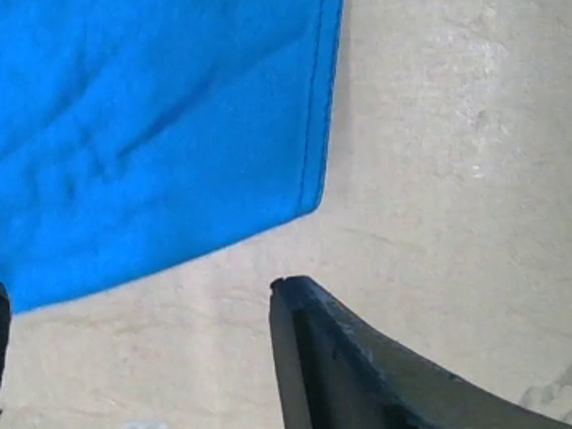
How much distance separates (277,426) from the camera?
26.7cm

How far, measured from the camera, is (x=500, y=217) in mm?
238

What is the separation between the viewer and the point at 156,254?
0.221 m

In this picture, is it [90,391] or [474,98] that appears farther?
[90,391]

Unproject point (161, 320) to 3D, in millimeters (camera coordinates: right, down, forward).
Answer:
(-45, 38, 244)

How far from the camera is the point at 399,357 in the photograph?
0.108 meters

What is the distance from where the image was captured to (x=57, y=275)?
0.220 metres

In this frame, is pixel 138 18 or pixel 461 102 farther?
pixel 461 102

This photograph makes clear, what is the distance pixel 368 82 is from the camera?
0.215m

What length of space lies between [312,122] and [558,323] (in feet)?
0.380

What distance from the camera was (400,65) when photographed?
214 millimetres

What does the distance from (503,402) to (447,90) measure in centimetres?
14.1

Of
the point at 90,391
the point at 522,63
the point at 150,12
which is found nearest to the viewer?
the point at 150,12

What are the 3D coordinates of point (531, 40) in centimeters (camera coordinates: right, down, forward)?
(7.2, -5.2, 21.5)

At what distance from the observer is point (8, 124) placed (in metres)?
0.202

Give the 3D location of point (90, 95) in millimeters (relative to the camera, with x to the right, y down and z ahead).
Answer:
(-59, -36, 200)

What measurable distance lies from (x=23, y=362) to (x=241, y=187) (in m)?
0.108

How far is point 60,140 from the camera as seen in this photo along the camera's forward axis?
204 millimetres

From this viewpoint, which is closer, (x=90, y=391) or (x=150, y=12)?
(x=150, y=12)

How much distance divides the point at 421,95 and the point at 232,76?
2.32 inches

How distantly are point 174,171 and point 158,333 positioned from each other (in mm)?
67

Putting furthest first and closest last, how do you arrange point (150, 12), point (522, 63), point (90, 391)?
point (90, 391) > point (522, 63) > point (150, 12)

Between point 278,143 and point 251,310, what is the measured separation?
6.3 cm
